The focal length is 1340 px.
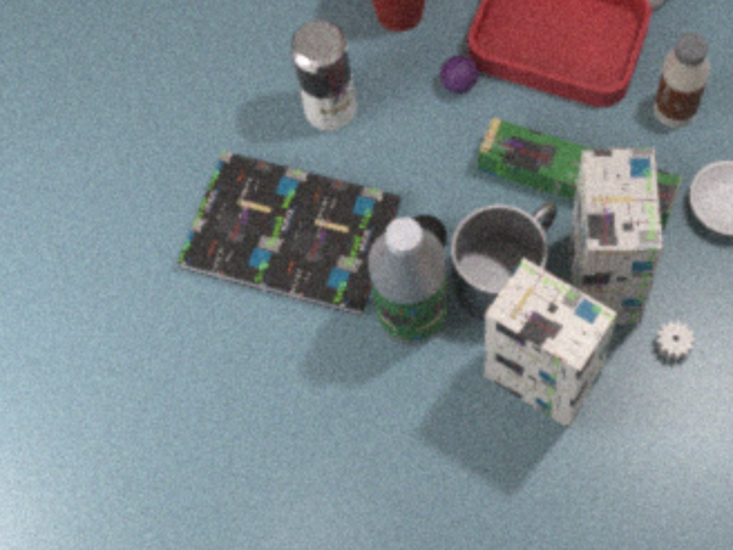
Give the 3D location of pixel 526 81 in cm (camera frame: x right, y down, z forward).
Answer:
(16.6, -20.1, 138.1)

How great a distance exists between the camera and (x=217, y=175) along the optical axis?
4.459ft

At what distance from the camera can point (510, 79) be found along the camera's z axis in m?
1.389

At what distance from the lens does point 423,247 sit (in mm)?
1153

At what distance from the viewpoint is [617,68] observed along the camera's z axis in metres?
1.387

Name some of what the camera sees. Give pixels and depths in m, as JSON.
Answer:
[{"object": "bowl", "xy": [731, 197], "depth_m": 1.319}, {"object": "can", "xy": [325, 74], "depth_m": 1.279}, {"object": "box", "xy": [546, 340], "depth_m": 1.108}, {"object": "tray", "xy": [559, 32], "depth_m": 1.409}]

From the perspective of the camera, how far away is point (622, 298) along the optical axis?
122.1 centimetres

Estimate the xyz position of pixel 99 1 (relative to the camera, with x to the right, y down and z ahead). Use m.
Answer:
(-0.289, -0.298, 1.468)

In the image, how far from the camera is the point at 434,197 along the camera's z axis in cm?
134.8

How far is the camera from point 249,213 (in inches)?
52.77

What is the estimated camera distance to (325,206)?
133.7 cm
